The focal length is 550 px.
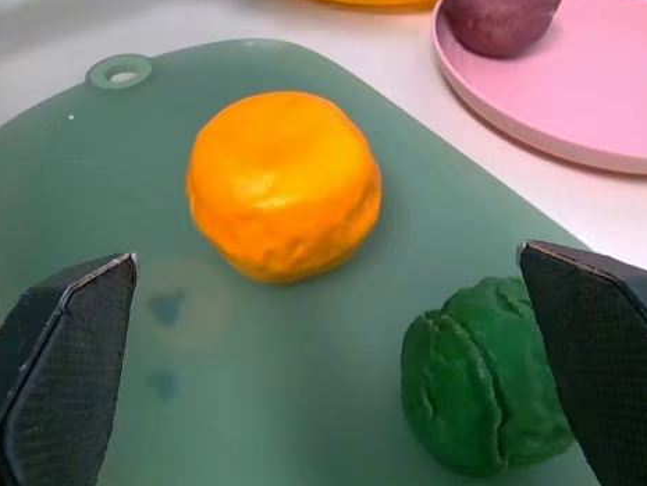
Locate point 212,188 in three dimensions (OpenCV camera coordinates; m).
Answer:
(-0.037, -0.018, 0.178)

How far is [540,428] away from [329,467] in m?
0.063

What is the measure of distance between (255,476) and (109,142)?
0.577ft

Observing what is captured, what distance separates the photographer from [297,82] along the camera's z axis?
300mm

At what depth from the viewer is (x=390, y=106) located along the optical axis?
0.291 m

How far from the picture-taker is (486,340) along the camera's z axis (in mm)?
154

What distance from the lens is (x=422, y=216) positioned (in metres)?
0.242

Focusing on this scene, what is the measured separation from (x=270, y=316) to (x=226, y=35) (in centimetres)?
20.9

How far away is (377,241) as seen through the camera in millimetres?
231

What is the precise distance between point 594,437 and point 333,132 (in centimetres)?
13.4

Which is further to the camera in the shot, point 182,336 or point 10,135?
point 10,135

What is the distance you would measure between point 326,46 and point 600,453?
0.294 metres

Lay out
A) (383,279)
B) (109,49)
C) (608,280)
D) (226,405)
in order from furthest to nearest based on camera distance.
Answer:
(109,49) > (383,279) > (226,405) > (608,280)

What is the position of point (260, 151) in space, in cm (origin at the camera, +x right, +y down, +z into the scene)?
(-2.1, -3.1, 18.4)

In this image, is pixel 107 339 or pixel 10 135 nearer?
pixel 107 339

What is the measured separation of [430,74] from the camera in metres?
0.314

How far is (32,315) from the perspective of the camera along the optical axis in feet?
0.220

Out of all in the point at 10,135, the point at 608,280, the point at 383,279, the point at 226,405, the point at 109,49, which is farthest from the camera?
the point at 109,49

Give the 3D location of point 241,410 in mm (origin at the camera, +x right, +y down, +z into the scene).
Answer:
(-27, 56, 182)

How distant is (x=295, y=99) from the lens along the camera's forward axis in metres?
0.201

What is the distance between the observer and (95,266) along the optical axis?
8.4 centimetres

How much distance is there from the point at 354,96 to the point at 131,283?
0.727 feet

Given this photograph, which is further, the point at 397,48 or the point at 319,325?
the point at 397,48
